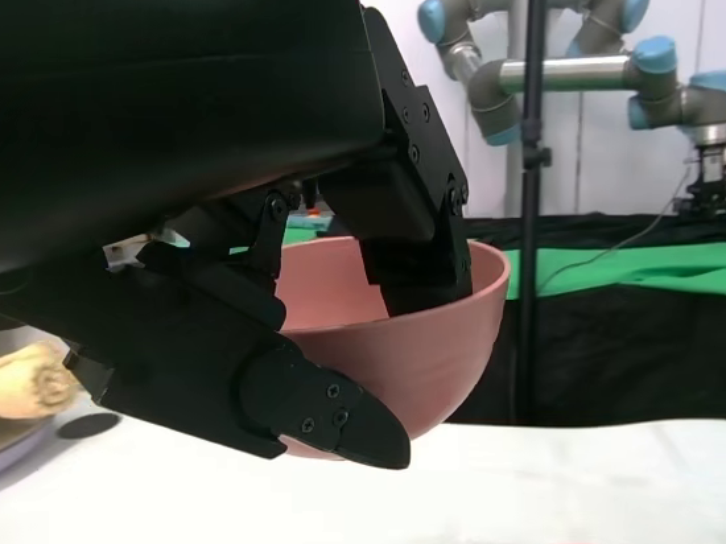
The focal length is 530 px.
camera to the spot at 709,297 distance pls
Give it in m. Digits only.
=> 0.649
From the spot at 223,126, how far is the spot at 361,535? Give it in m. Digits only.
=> 0.342
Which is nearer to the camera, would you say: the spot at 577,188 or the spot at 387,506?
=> spot at 387,506
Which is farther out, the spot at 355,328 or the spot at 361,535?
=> spot at 361,535
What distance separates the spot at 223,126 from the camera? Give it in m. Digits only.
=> 0.067
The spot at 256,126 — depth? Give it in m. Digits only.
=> 0.070
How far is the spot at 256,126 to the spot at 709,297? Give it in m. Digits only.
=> 0.743
